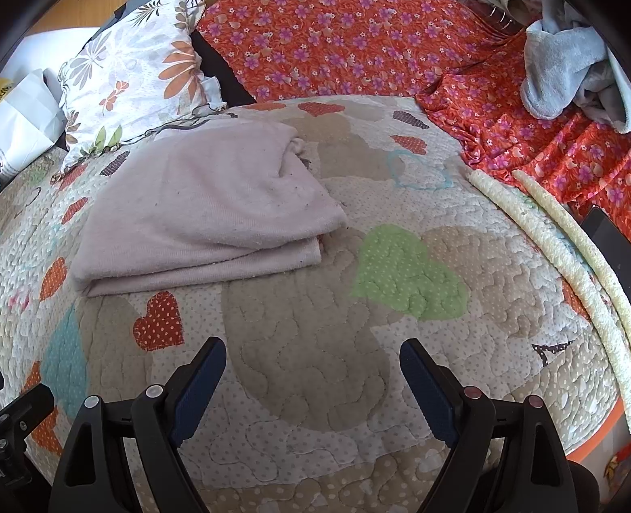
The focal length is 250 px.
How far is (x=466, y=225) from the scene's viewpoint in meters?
0.217

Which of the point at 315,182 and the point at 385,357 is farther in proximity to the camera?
the point at 315,182

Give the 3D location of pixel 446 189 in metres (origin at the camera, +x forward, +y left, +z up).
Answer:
(0.258, -0.155, 0.081)

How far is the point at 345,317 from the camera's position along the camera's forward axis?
145mm

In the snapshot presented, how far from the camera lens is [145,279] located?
14.7cm

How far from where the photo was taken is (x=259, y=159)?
20.6 cm

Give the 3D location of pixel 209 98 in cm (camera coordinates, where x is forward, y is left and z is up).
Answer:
(42.5, 22.8, 34.7)

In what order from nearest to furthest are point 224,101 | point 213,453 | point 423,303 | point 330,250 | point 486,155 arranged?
point 213,453 → point 423,303 → point 330,250 → point 486,155 → point 224,101

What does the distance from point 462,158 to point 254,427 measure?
41.8 centimetres

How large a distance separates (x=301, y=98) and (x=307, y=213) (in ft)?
1.467

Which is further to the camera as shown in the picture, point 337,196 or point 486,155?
point 486,155

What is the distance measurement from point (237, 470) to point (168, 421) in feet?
0.221

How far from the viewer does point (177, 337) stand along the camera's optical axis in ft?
0.430

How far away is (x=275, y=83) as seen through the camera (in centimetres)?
47.3

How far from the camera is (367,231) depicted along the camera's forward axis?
19.9 centimetres

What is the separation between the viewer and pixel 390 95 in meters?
0.516

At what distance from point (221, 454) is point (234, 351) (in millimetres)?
61
